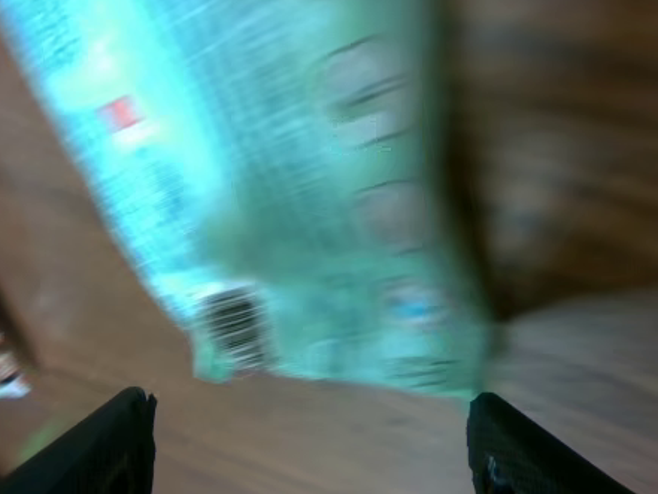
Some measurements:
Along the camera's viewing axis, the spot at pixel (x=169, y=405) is 188 millimetres out.
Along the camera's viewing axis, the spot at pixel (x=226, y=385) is 165 millimetres out.
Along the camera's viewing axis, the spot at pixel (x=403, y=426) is 139 millimetres out.
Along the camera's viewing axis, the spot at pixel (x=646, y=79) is 74 millimetres out.
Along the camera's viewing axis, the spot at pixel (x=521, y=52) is 79 millimetres out.
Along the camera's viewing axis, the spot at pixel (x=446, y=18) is 80 millimetres out.
